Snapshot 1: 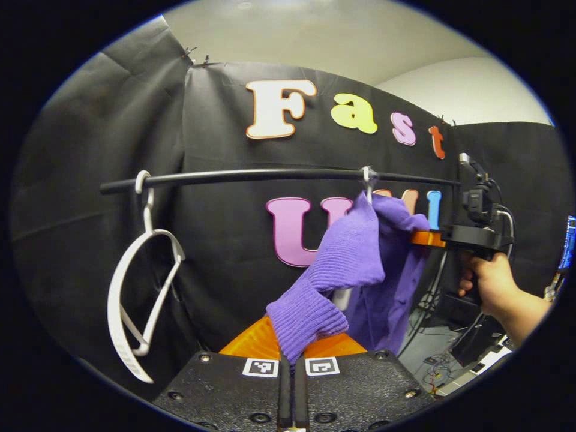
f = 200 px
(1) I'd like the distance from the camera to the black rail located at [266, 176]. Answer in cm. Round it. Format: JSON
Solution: {"answer_cm": 25}
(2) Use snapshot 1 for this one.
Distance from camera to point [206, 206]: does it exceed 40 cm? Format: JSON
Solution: {"answer": true}
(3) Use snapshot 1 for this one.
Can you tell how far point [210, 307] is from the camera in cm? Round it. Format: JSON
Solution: {"answer_cm": 55}
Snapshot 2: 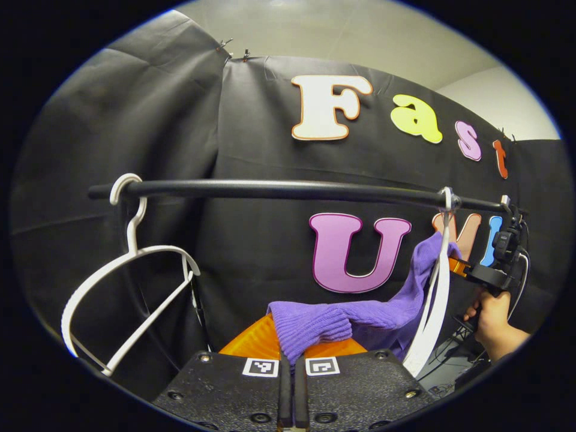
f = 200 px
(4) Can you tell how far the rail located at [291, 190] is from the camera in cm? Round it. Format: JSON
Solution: {"answer_cm": 15}
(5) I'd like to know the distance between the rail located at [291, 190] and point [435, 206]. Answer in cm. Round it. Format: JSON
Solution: {"answer_cm": 16}
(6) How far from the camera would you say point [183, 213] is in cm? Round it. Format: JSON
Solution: {"answer_cm": 41}
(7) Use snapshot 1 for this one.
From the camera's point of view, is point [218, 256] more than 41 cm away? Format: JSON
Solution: {"answer": true}
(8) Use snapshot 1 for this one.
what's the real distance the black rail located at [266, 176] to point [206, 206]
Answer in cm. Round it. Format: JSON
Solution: {"answer_cm": 37}
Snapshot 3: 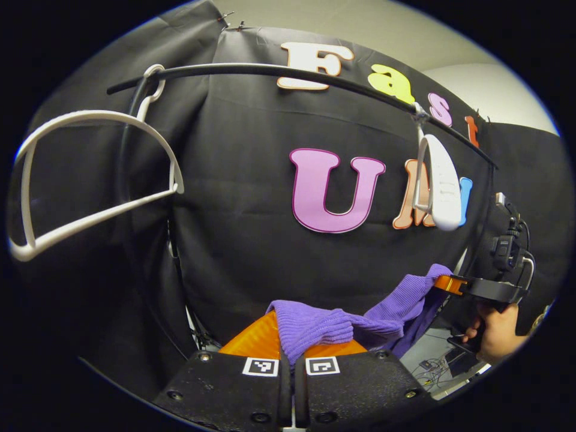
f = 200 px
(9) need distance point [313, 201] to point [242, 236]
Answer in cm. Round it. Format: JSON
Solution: {"answer_cm": 24}
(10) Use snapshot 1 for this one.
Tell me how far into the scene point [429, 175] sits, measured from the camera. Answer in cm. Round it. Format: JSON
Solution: {"answer_cm": 88}
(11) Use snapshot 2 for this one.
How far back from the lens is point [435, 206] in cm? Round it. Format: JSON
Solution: {"answer_cm": 17}
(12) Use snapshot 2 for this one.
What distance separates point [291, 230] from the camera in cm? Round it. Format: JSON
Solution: {"answer_cm": 52}
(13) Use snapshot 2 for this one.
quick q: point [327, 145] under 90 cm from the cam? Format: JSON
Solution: {"answer": true}
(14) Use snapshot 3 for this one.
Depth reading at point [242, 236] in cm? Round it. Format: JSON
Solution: {"answer_cm": 53}
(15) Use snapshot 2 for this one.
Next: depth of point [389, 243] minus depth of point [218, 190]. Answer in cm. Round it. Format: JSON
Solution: {"answer_cm": 39}
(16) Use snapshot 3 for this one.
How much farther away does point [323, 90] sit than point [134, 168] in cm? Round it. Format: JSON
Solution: {"answer_cm": 22}
